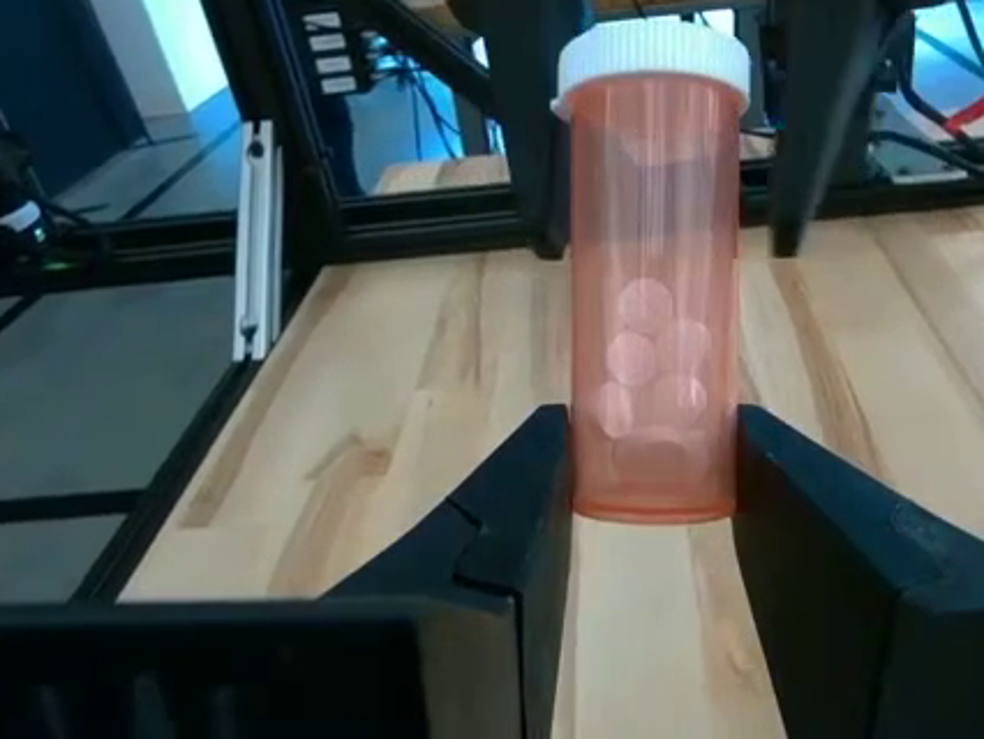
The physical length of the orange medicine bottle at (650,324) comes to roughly 5cm.
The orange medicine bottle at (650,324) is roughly 2cm across.
